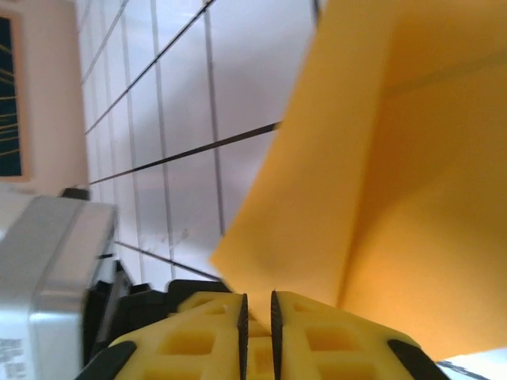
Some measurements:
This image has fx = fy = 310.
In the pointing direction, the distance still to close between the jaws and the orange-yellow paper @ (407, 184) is 3.9 centimetres.
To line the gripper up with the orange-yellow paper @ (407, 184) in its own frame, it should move 5.6 centimetres to the right and 2.3 centimetres up.
